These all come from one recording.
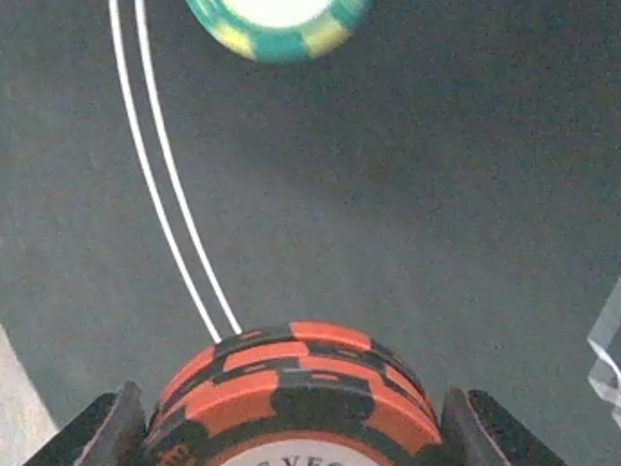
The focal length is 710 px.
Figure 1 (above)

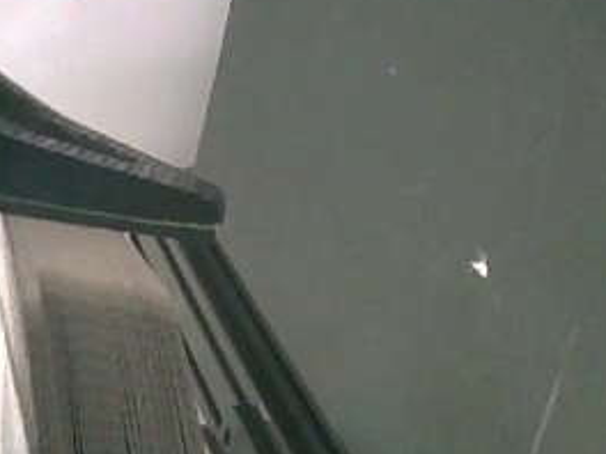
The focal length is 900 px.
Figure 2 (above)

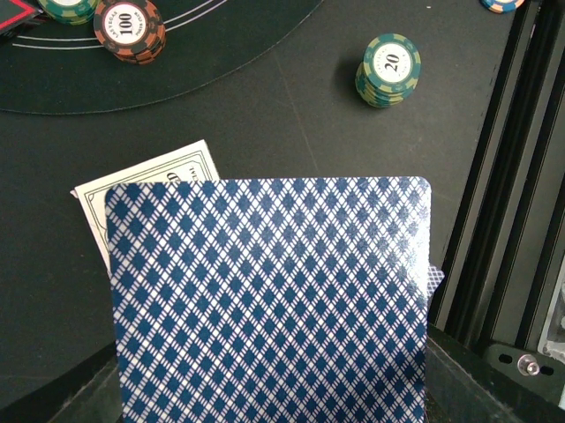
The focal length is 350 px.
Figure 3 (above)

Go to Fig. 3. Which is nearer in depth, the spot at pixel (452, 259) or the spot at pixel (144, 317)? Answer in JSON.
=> {"value": "spot at pixel (144, 317)"}
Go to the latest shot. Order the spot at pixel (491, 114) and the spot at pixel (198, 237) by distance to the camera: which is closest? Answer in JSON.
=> {"value": "spot at pixel (198, 237)"}
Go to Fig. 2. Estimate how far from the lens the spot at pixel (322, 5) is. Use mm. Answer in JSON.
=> {"value_mm": 396}
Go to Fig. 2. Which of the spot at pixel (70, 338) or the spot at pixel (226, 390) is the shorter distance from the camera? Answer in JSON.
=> {"value": "spot at pixel (70, 338)"}
